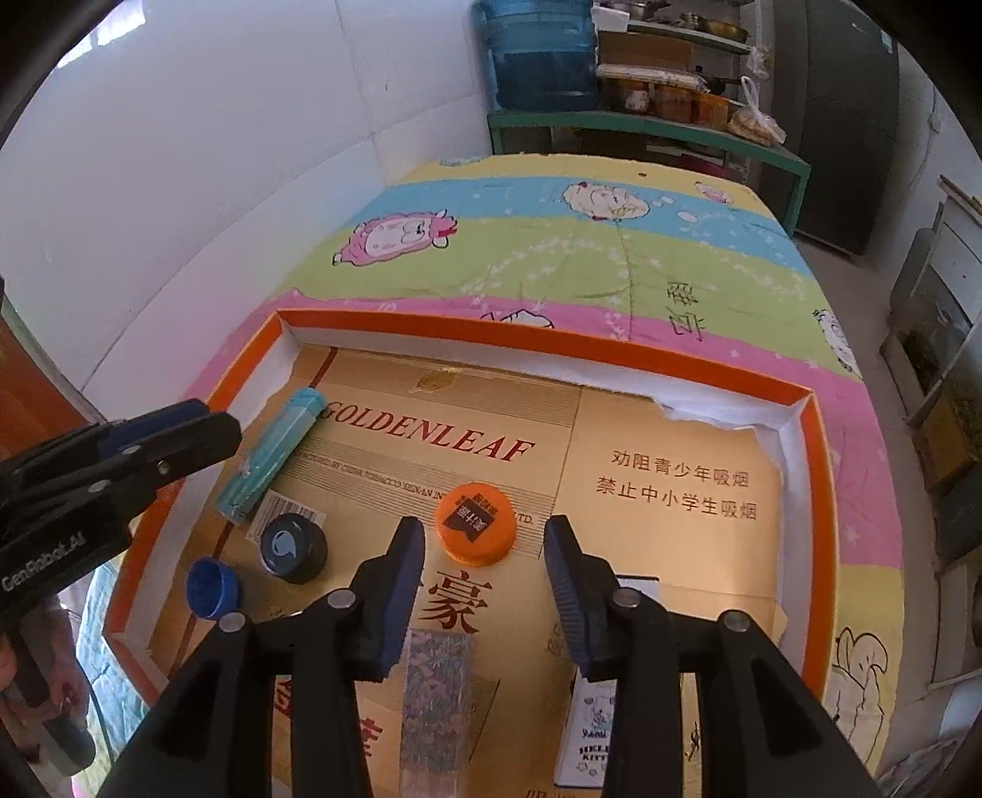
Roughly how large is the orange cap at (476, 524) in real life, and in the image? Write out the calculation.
Actual size ≈ 3.2 cm
Edge pixels: (461, 485), (493, 564)
Apparent size = √((493 - 461)² + (564 - 485)²) = 85 px
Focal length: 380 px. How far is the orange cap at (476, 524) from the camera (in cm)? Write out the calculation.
Depth = focal length × actual size / apparent size = 380 × 3.2 / 85 = 14.3 cm
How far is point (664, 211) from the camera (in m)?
0.292
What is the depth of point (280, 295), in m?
0.284
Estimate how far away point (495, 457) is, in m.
0.163
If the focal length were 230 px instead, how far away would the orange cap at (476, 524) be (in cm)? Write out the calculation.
Depth = focal length × actual size / apparent size = 230 × 3.2 / 85 = 8.7 cm
